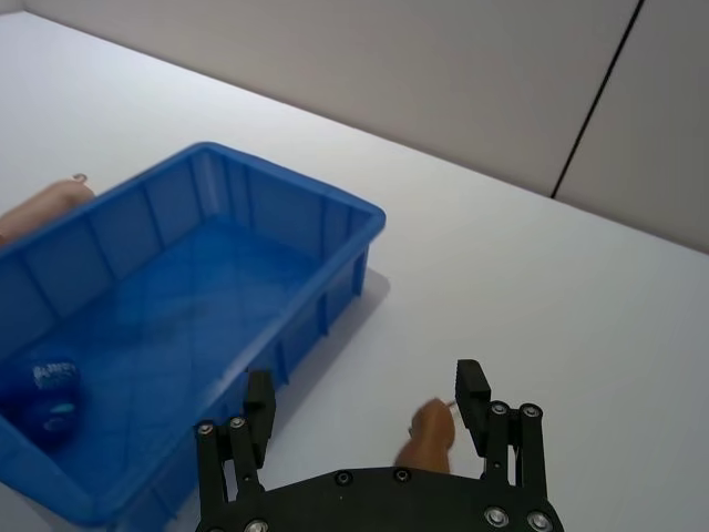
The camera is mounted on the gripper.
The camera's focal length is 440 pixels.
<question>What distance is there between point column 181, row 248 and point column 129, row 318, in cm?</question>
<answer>7.7</answer>
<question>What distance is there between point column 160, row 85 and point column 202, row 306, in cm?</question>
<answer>41.5</answer>
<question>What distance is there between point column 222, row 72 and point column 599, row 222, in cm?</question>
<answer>52.5</answer>
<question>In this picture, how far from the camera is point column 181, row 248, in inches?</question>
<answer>14.3</answer>
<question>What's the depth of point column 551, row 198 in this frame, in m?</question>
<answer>0.459</answer>
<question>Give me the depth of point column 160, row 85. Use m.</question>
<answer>0.592</answer>
